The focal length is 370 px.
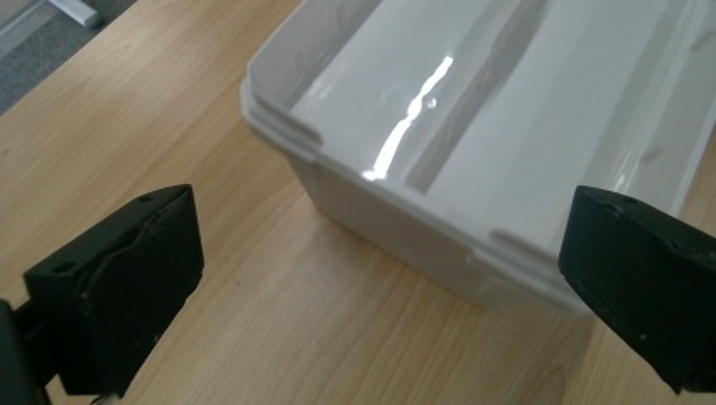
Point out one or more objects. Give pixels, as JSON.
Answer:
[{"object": "box", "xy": [473, 127]}]

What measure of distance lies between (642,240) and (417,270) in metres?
0.20

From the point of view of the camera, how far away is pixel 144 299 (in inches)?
2.60

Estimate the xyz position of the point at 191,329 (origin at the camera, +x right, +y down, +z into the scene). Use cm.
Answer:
(-11.7, 8.9, 25.5)

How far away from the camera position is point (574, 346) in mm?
234

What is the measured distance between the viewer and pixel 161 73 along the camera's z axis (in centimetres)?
34.3

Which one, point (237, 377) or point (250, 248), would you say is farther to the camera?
point (250, 248)

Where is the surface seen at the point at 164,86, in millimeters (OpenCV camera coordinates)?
(-179, -107, 337)

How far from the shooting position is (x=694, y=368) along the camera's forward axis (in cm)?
5.9

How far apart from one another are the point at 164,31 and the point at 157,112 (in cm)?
9.8

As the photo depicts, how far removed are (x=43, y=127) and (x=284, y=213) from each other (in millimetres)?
245

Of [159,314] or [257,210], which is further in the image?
[257,210]

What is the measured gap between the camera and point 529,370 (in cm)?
23.2

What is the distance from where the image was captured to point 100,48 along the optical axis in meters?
0.36

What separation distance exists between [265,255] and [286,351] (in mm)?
69

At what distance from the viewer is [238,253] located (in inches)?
10.76

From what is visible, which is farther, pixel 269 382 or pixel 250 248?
pixel 250 248

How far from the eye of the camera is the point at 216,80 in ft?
1.10
